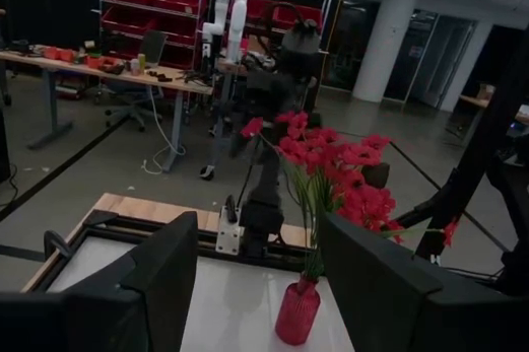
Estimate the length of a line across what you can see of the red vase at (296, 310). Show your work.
Physical size ≈ 5.6 cm
Endpoints: (282, 305), (314, 316)
Apparent size = √((314 − 282)² + (316 − 305)²) = 34 px
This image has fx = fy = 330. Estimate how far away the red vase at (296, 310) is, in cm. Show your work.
Depth = focal length × physical size ÷ apparent size = 330 × 5.6 ÷ 34 = 54.4 cm
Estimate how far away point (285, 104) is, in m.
0.524
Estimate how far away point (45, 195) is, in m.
2.328
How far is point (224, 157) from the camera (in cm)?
345.2
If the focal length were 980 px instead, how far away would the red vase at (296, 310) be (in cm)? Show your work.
Depth = focal length × physical size ÷ apparent size = 980 × 5.6 ÷ 34 = 161.4 cm
